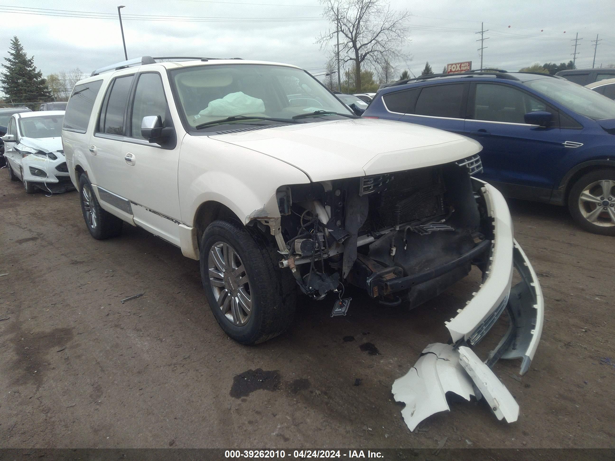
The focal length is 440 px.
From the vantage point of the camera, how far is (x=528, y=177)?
5449mm

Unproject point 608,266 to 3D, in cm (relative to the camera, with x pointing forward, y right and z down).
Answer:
(419, 289, 35)

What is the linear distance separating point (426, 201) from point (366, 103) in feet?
45.1

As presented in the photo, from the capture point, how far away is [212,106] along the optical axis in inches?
140

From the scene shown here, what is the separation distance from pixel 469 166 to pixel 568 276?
1778mm

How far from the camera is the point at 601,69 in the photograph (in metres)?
10.4

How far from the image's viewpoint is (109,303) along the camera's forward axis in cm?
405

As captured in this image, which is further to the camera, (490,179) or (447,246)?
(490,179)

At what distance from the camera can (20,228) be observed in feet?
22.7

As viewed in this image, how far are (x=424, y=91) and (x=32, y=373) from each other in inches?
231

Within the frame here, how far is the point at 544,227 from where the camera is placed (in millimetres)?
5430

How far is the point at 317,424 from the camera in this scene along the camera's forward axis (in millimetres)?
2410

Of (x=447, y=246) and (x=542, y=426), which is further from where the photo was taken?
(x=447, y=246)

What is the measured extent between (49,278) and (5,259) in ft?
4.08

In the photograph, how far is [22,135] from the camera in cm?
999

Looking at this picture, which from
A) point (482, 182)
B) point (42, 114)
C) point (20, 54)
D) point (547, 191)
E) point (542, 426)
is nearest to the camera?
point (542, 426)

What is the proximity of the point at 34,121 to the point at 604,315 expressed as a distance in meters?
11.7

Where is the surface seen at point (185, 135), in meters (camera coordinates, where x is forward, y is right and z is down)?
(3.30, -0.92, -0.72)

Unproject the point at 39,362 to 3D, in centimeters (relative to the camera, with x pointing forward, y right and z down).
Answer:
(319, -196, 97)

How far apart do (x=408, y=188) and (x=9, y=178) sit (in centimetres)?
1277

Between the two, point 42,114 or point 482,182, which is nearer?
point 482,182

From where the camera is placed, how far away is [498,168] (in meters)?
5.68

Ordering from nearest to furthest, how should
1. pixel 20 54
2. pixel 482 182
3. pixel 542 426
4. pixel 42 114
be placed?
pixel 542 426 < pixel 482 182 < pixel 42 114 < pixel 20 54
